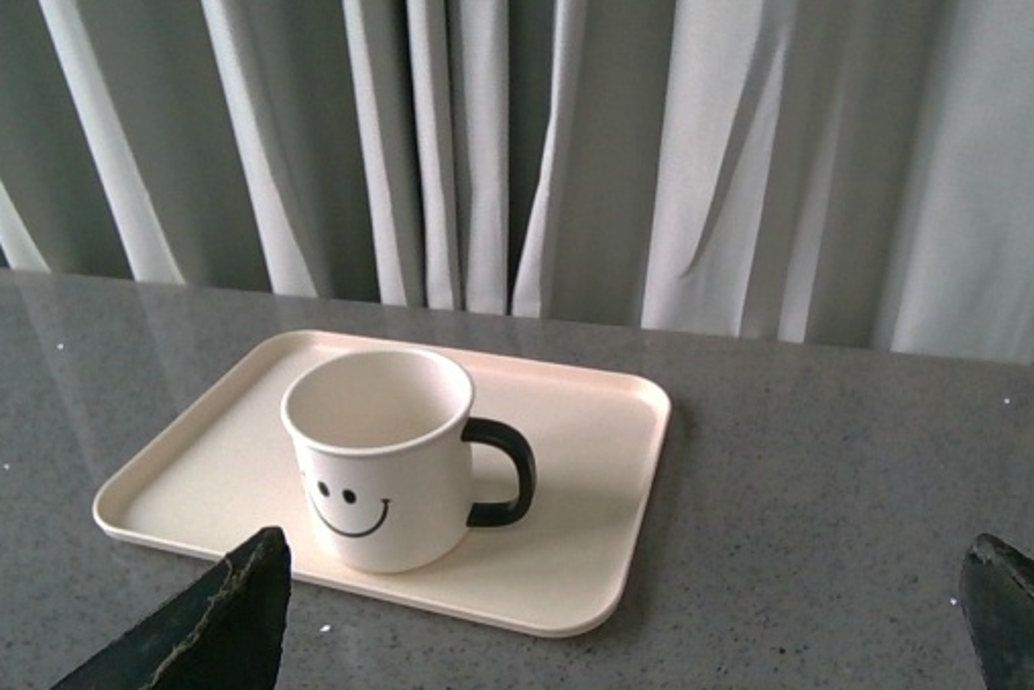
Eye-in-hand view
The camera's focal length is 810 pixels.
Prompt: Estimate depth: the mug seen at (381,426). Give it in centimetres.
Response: The mug seen at (381,426) is at a depth of 46.1 cm.

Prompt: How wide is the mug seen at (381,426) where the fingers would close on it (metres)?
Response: The mug seen at (381,426) is roughly 0.102 m across.

